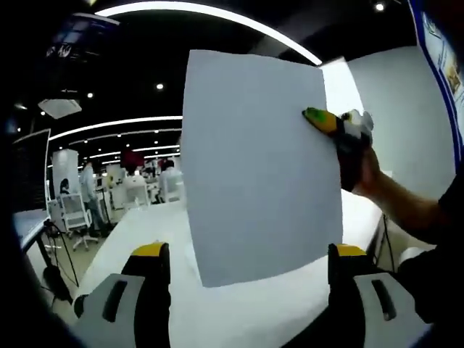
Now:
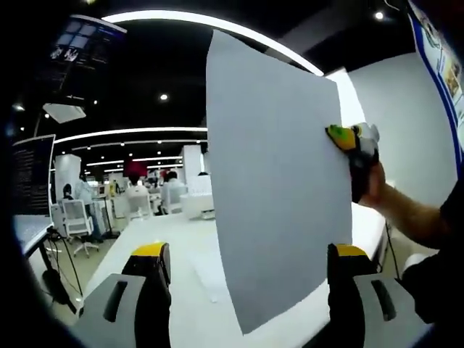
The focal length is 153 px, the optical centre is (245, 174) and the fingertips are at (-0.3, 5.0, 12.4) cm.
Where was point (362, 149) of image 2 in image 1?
[346, 132]
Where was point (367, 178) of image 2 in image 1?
[360, 165]
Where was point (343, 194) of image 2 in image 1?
[330, 181]
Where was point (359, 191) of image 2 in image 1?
[351, 180]
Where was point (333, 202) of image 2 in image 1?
[319, 191]
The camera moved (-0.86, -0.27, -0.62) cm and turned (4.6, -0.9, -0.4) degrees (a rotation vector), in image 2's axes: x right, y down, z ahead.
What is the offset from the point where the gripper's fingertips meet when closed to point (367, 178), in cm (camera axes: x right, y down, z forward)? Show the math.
Match in image 1: (360, 165)
Lens distortion: too large to triangulate
Depth by eye ~ 20.4 cm
Right of the camera ~ 21.4 cm
Down from the camera ~ 0.7 cm
From the fingertips = (right, down, depth) - fingertips = (21.4, 0.7, 20.4) - (-0.3, 5.0, 12.4) = (21.7, -4.3, 8.0) cm
Between the fingers? no
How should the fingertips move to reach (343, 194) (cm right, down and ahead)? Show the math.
Match in image 1: (330, 181)
Lens distortion: too large to triangulate
Depth by eye ~ 17.2 cm
Right of the camera ~ 13.0 cm
Down from the camera ~ 2.7 cm
From the fingertips = (right, down, depth) - fingertips = (13.0, 2.7, 17.2) - (-0.3, 5.0, 12.4) = (13.3, -2.3, 4.8) cm
Between the fingers? no
